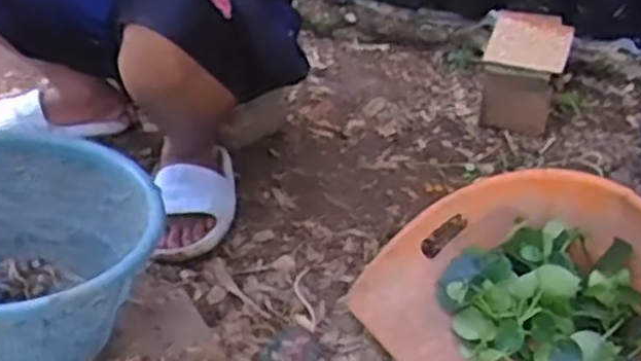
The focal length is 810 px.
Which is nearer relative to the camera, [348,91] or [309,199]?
[309,199]

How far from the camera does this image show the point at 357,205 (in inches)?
52.00

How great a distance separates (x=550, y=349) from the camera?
1000 mm

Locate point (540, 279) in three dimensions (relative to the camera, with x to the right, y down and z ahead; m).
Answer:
(0.295, 0.132, 1.077)

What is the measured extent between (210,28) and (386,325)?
44.2cm

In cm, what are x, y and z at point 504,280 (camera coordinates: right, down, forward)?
(25.0, 13.5, 109.3)

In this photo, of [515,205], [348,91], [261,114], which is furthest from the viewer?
[348,91]

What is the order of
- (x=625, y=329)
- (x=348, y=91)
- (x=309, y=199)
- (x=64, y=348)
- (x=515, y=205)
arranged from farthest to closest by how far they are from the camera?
(x=348, y=91)
(x=309, y=199)
(x=515, y=205)
(x=625, y=329)
(x=64, y=348)

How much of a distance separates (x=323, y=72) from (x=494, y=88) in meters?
0.41

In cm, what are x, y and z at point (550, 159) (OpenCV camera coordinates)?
(42.1, -3.7, 147.0)

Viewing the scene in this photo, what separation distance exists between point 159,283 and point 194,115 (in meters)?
0.24

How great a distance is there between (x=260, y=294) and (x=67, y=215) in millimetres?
320

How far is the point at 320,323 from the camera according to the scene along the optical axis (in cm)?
109.8

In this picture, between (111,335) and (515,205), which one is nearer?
(111,335)

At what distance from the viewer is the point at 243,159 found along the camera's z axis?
4.705 ft

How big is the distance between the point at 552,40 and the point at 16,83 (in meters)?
1.07

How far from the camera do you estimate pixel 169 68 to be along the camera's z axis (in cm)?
95.0

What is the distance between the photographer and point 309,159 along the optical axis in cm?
145.7

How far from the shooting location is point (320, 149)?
150.2 centimetres

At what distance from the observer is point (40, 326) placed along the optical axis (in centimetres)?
85.9

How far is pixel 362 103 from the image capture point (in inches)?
65.50

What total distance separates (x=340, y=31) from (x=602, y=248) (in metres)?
0.95

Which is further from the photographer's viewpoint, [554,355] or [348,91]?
[348,91]
